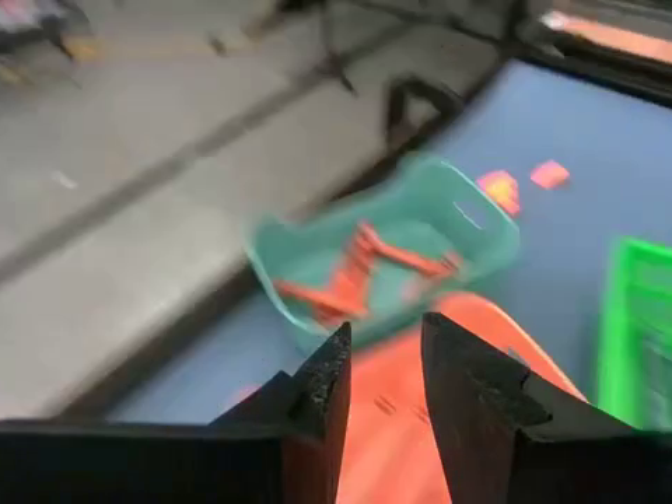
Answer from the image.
> What distance is the spot at (84, 436) from the camera at?
35 millimeters
> Between the teal bin at (380, 259) and the orange bin at (394, 434), which is further from where the shot was taken?
the teal bin
> Which is at less depth: the spot at (185, 192) or the spot at (227, 67)?
the spot at (185, 192)
> Along the viewing direction, how far away is the spot at (591, 251)?
343 millimeters
